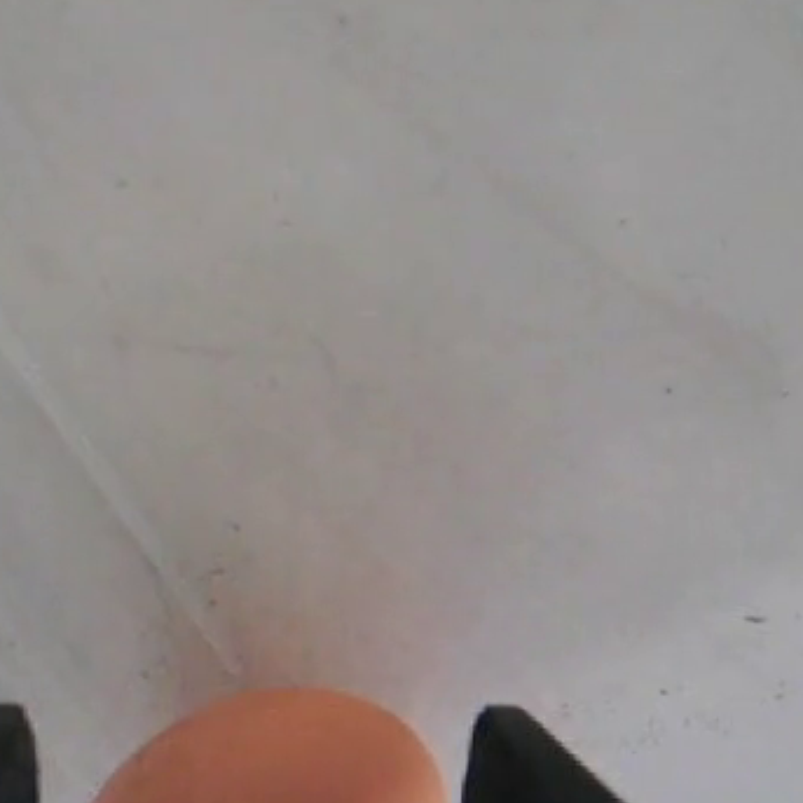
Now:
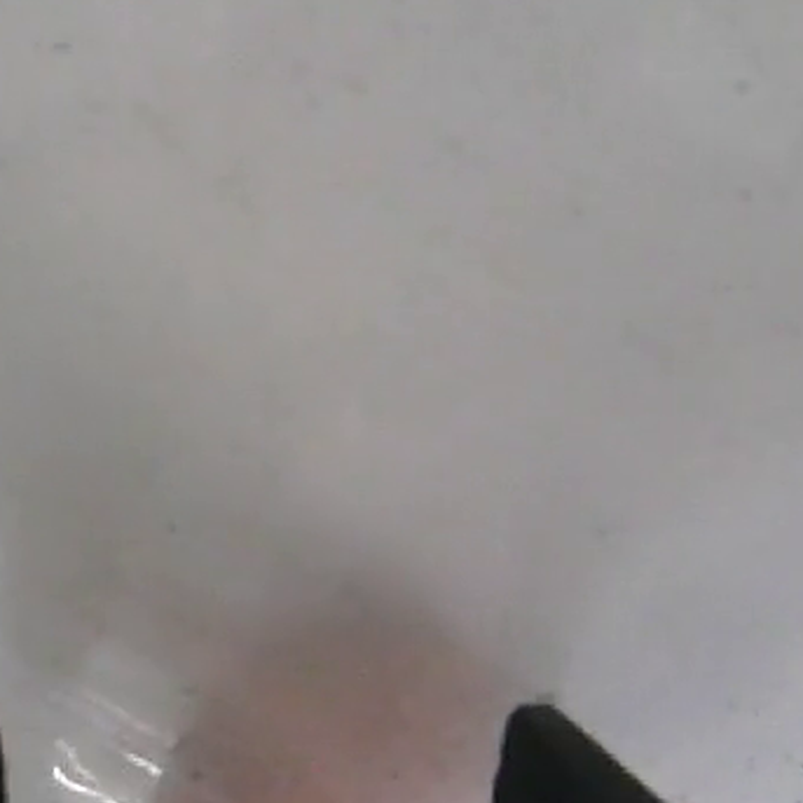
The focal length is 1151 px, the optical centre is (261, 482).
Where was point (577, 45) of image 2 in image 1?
[542, 381]
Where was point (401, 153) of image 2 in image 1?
[436, 421]
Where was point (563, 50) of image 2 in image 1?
[534, 382]
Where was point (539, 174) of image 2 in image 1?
[513, 447]
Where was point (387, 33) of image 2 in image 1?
[440, 356]
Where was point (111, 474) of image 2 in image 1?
[212, 588]
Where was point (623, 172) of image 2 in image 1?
[560, 454]
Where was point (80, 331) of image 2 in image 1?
[219, 492]
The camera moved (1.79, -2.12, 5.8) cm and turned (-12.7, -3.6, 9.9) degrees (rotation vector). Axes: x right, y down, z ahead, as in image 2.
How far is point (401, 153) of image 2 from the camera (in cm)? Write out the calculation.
Same point in image 1: (436, 421)
Lens distortion: small
Corrected for the turn = (436, 421) rotated by (12.7, 3.6, -9.9) degrees = (483, 119)
Parallax in x = 483 - 401 = 82 px
Pixels from centre = 483 - 261 = 222 px
Depth = (focal length * move right - pixels from centre * move ahead) / parallax = (1151 * 1.79 - 222 * 5.8) / 82 = (2060.29 - 1287.6) / 82 = 772.69 / 82 = 9.4 cm
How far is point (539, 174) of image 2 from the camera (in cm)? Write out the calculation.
Same point in image 1: (513, 447)
Lens distortion: small
Corrected for the turn = (513, 447) rotated by (12.7, 3.6, -9.9) degrees = (567, 132)
Parallax in y = 132 - 174 = -42 px
Pixels from centre = 132 - 482 = -350 px
Depth = (focal length * move down - pixels from centre * move ahead) / parallax = (1151 * (-2.12) - (-350) * 5.8) / (-42) = (-2440.12 - (-2030)) / (-42) = -410.12 / (-42) = 9.8 cm
